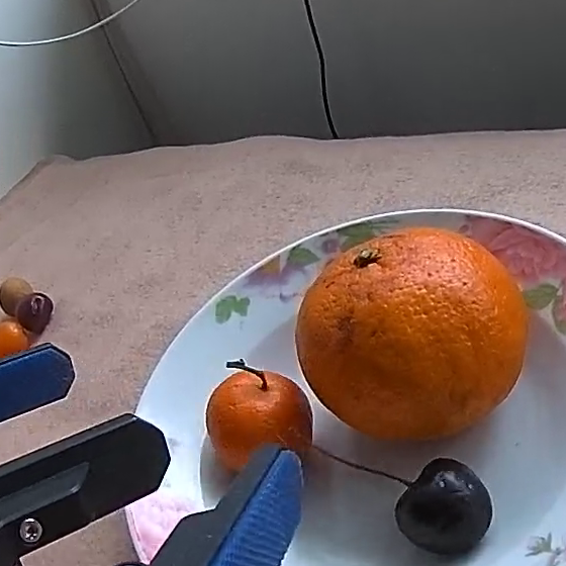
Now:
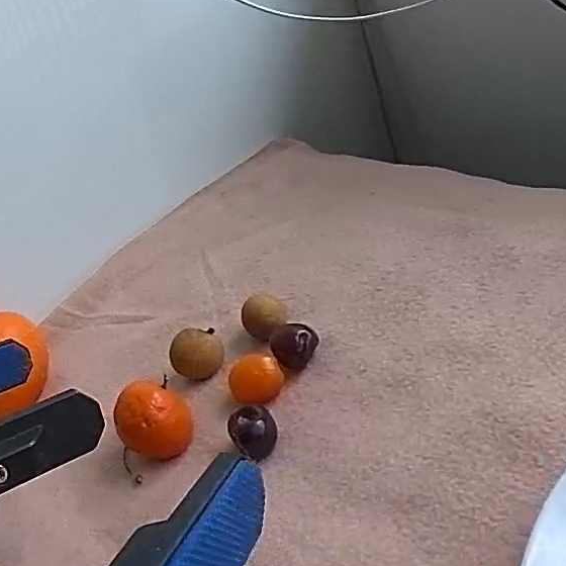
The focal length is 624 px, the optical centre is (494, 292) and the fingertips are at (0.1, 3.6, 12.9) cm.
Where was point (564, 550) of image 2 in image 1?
[173, 404]
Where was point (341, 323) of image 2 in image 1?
[70, 287]
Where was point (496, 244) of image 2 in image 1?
[187, 192]
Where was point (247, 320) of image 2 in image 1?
[2, 302]
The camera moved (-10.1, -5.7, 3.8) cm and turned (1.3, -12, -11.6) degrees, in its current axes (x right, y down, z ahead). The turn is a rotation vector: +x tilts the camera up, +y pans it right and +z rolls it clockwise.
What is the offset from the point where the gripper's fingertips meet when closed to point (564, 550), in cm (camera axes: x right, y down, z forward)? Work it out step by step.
Match in image 1: (173, 404)
Lens distortion: too large to triangulate
Estimated depth ≈ 18.6 cm
Right of the camera ≈ 2.2 cm
Down from the camera ≈ 8.2 cm
From the fingertips = (right, down, depth) − fingertips = (2.2, 8.2, 18.6) − (0.1, 3.6, 12.9) = (2.1, 4.6, 5.7) cm
Between the fingers? no
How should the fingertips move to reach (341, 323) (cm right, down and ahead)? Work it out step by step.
Match in image 1: (70, 287)
Lens distortion: too large to triangulate
Estimated depth ≈ 32.4 cm
Right of the camera ≈ -8.2 cm
Down from the camera ≈ 1.7 cm
From the fingertips = (right, down, depth) − fingertips = (-8.2, 1.7, 32.4) − (0.1, 3.6, 12.9) = (-8.3, -1.9, 19.5) cm
Between the fingers? no
